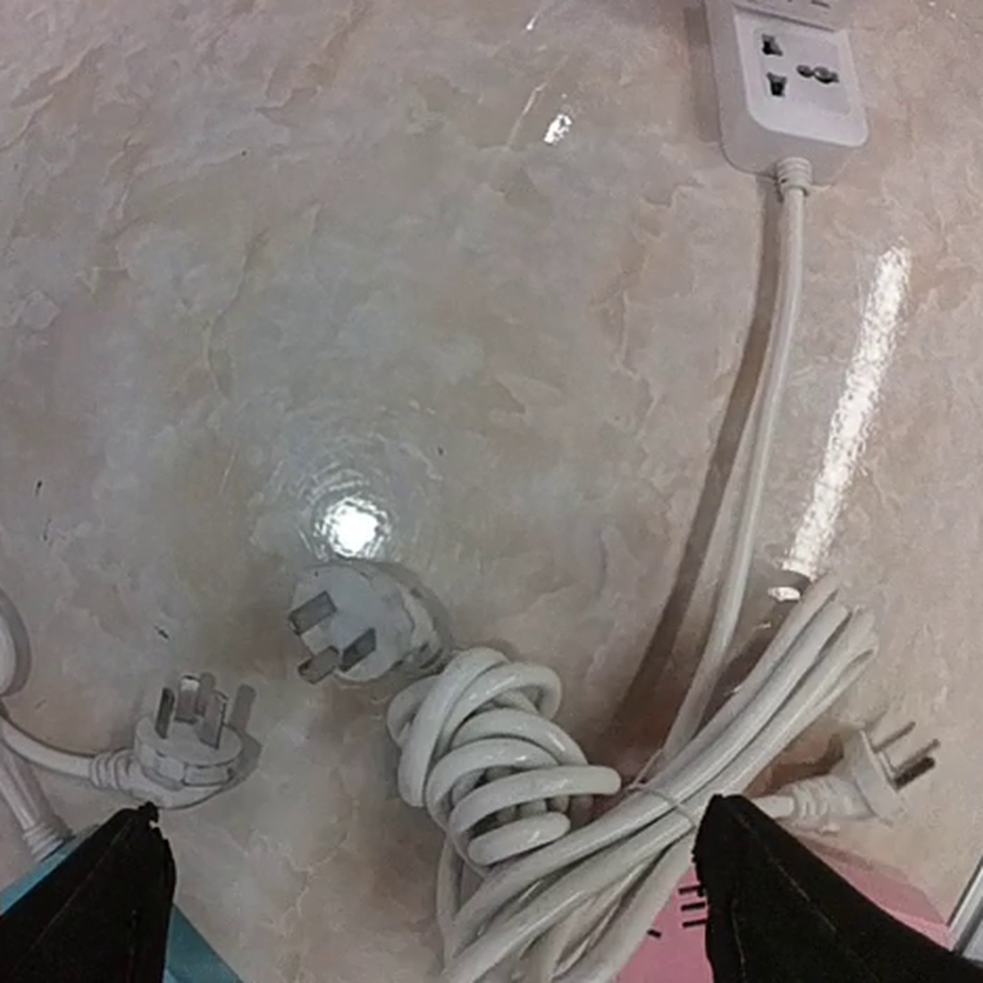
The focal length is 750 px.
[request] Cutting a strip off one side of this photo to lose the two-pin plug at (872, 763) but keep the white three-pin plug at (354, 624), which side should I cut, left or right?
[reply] Right
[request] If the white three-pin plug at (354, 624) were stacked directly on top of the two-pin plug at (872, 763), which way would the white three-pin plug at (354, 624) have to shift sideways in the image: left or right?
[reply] Right
